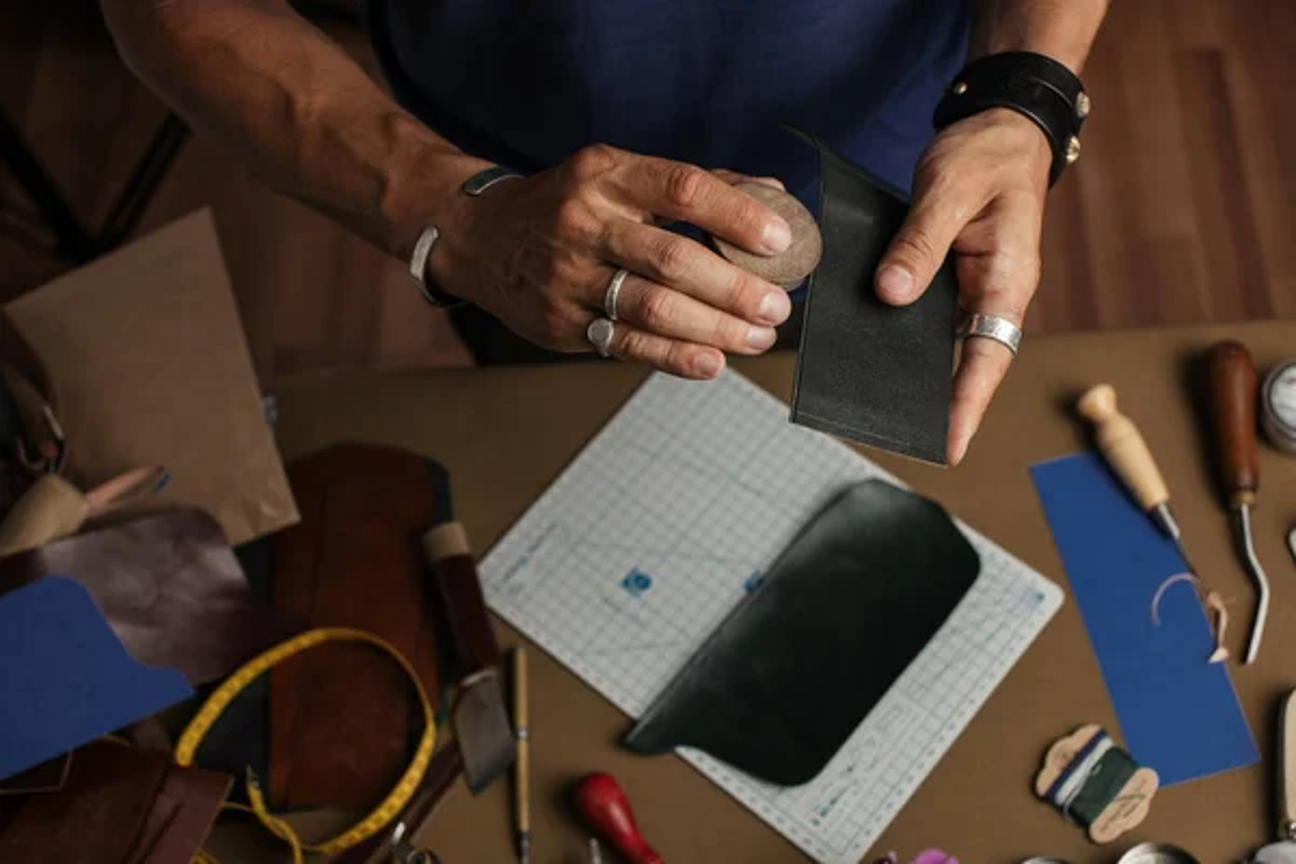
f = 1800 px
The object referred to as the black leather wallet piece at <817, 636> is roughly 23.2 cm long.
The width of the blue paper card at <1126, 631> is 6.9 cm.
The real-world width of the spool of thread at <1096, 783> is close to 6.8 cm.
Lengthwise, the wooden handle tool at <1236, 459> comes in at around 19.6 cm.
Tip to tip, the brown leather piece at <366, 592> measures about 22.2 cm.
At full length, the blue paper card at <1126, 631> measures close to 20.9 cm.
Width-wise, the brown leather piece at <366, 592> comes in at 10.1 cm.
The physical width of the wooden handle tool at <1236, 459> comes out to 2.5 cm.
